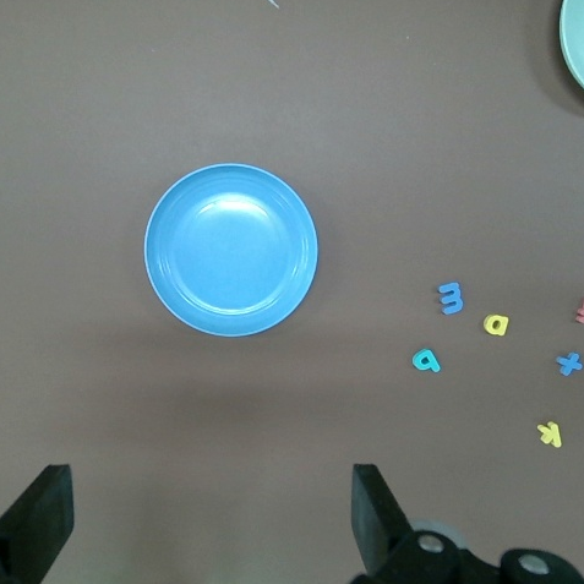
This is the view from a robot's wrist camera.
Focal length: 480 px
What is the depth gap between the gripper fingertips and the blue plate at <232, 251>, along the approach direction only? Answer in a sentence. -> The fingertips would come level with the blue plate at <232, 251> after a forward move of 15.9 in.
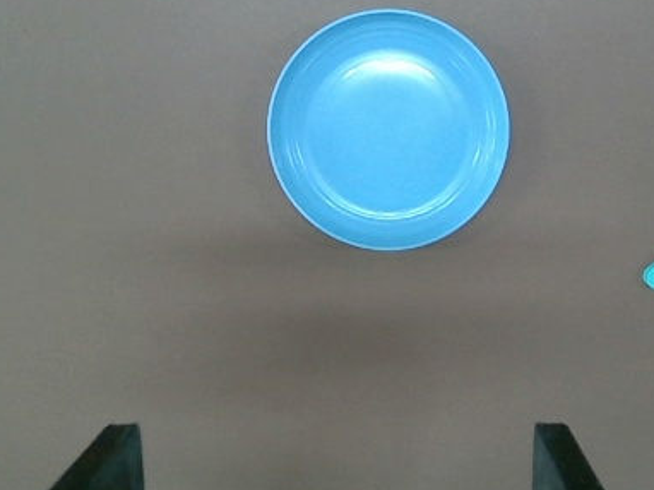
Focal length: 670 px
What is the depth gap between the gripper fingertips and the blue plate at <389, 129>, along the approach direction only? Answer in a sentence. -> The fingertips would come level with the blue plate at <389, 129> after a forward move of 16.0 in.
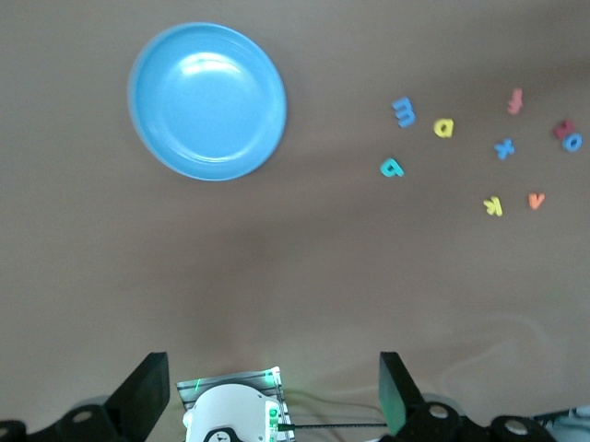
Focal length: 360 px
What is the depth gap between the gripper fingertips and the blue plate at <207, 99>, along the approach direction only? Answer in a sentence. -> The fingertips would come level with the blue plate at <207, 99> after a forward move of 13.2 in.
